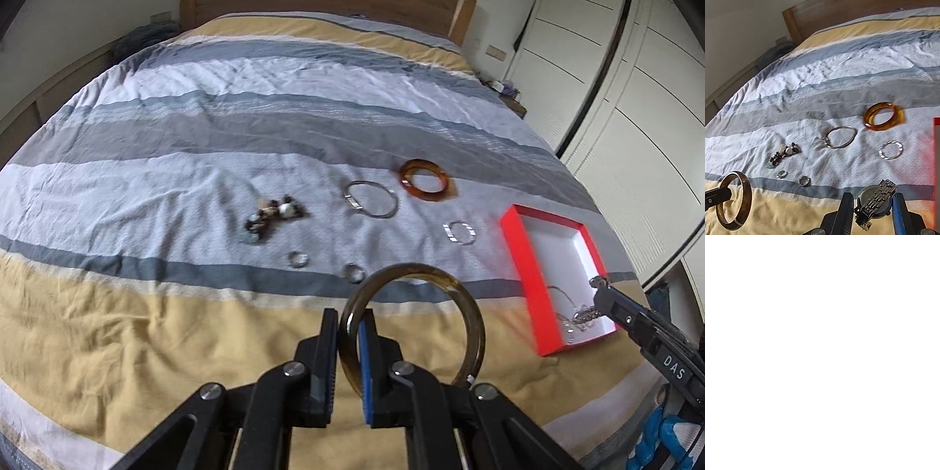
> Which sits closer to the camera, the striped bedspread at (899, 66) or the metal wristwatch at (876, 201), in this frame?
The metal wristwatch
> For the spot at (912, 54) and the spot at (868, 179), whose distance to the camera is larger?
The spot at (912, 54)
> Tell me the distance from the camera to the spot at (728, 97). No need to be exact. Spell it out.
One hundred seventy-three centimetres
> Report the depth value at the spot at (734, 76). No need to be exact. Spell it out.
One hundred eighty centimetres
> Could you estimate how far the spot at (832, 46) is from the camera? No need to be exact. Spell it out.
One hundred twenty-three centimetres
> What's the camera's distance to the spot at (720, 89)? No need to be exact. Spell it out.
One hundred sixty-five centimetres
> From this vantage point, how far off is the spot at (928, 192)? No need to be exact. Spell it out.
Nineteen centimetres
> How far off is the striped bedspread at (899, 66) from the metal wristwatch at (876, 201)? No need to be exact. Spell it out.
Fifty-six centimetres
